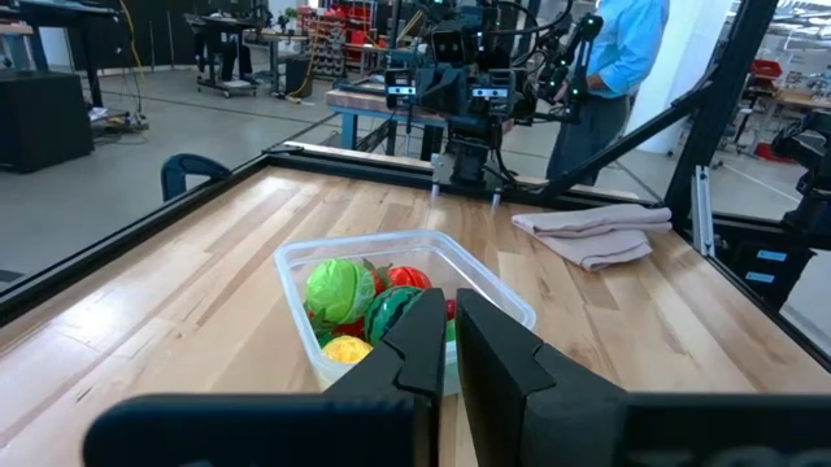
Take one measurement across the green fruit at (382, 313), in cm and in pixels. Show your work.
Actual size: about 4.6 cm
Endpoints: (365, 332), (408, 287)
Size in the image = sqrt((408 - 365)^2 + (332 - 287)^2) = 62 px
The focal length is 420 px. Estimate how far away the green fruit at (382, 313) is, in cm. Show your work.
Distance from the camera = focal length * actual size / size in the image = 420 * 4.6 / 62 = 31.2 cm
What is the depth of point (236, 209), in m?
0.583
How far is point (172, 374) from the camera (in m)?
0.309
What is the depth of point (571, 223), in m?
0.624
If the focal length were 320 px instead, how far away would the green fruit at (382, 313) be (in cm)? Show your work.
Distance from the camera = focal length * actual size / size in the image = 320 * 4.6 / 62 = 23.7 cm
